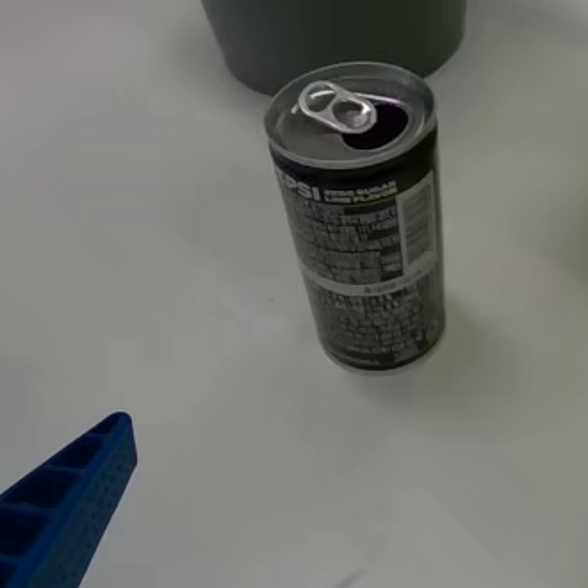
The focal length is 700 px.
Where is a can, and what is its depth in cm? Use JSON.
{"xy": [355, 170], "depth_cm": 19.7}
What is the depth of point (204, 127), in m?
0.392
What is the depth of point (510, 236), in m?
0.312
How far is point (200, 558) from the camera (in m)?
0.217
